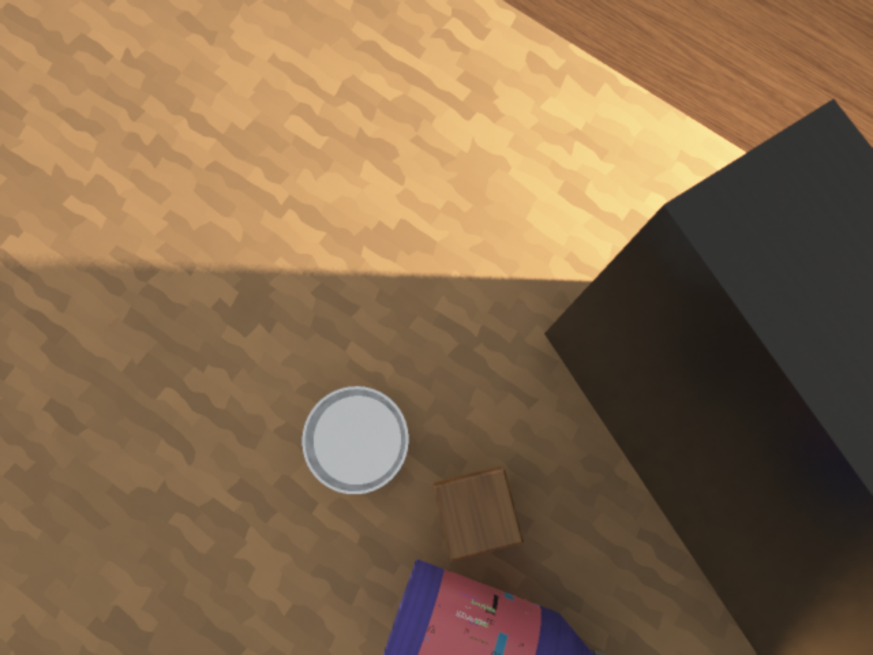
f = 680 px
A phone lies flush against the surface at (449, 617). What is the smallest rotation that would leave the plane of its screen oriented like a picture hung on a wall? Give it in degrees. roughly 67°
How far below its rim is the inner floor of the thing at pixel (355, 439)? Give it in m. roughly 0.009 metres
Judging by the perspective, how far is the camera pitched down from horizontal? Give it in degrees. roughly 80°
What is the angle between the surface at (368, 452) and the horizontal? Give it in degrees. roughly 0°
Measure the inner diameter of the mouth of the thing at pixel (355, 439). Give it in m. roughly 0.056 metres
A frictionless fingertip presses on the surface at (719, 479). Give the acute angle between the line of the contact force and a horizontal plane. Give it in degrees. roughly 0°
